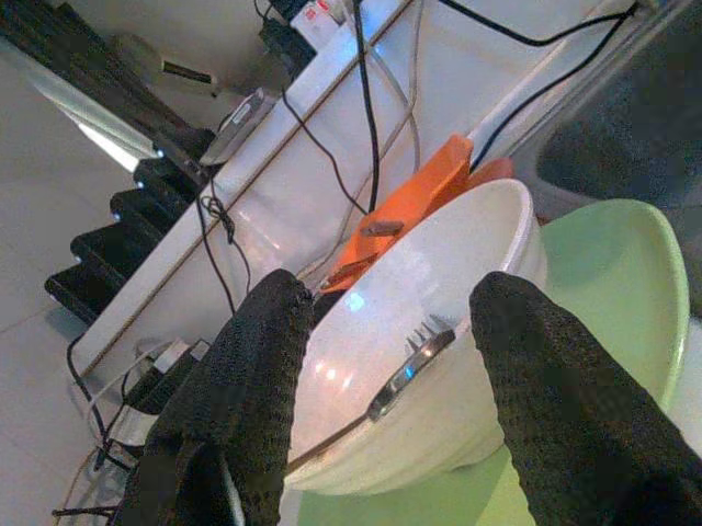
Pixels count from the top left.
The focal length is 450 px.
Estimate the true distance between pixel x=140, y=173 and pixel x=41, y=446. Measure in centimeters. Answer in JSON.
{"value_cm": 39.9}

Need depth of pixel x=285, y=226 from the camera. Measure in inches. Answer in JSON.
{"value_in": 23.4}

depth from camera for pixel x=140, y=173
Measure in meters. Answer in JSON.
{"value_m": 0.634}

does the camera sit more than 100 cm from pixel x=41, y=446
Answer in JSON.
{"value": false}

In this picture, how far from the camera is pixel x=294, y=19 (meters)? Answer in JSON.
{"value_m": 0.559}

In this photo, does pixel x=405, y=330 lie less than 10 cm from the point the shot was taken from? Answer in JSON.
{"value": false}

